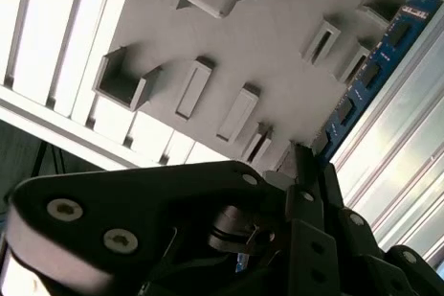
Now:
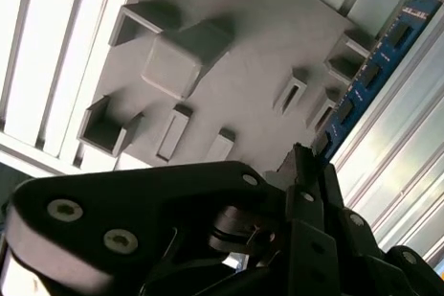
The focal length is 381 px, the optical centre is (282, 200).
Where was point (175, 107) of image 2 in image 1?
[197, 59]
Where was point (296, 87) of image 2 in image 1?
[328, 33]
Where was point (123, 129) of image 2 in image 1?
[143, 79]
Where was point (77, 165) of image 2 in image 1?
[90, 126]
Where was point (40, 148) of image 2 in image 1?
[51, 107]
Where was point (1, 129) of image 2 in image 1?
[9, 87]
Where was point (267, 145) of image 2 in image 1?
[293, 102]
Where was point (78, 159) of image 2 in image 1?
[91, 120]
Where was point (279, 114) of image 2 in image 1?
[309, 65]
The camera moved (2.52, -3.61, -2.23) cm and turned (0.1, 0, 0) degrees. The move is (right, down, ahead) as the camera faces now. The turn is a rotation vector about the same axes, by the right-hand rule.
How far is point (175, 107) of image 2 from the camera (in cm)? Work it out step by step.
Match in image 1: (197, 59)
Lens distortion: small
Without the rotation = (197, 59) rotated by (-0.1, 0, 0) degrees = (197, 60)
Shift in y = 60 - 107 = -47 px
Pixels from centre = 60 - 200 = -140 px
Depth = (focal length * move down - pixels from centre * move ahead) / shift = (381 * (-3.61) - (-140) * (-2.23)) / (-47) = (-1375.41 - 312.2) / (-47) = -1687.61 / (-47) = 35.9 cm
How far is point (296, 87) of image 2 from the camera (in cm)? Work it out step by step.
Match in image 1: (328, 33)
Lens distortion: small
Without the rotation = (328, 33) rotated by (-0.1, 0, 0) degrees = (328, 34)
Shift in y = 34 - 87 = -53 px
Pixels from centre = 34 - 200 = -166 px
Depth = (focal length * move down - pixels from centre * move ahead) / shift = (381 * (-3.61) - (-166) * (-2.23)) / (-53) = (-1375.41 - 370.18) / (-53) = -1745.59 / (-53) = 32.9 cm
